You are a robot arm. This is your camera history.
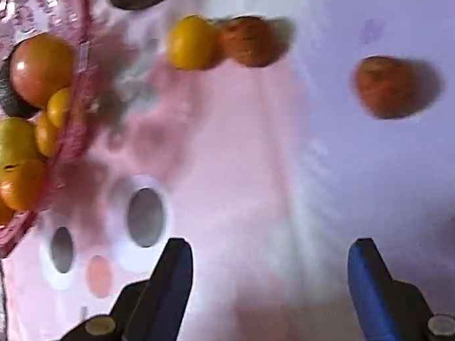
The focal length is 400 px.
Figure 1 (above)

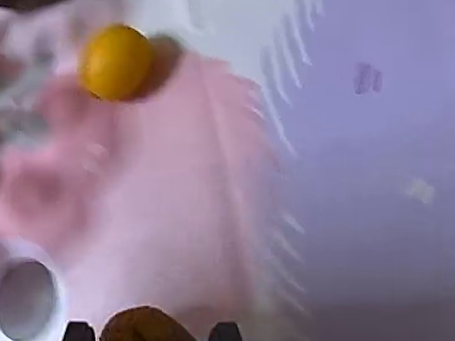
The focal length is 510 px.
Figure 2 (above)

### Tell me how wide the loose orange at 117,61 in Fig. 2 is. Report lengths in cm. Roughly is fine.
About 3 cm.

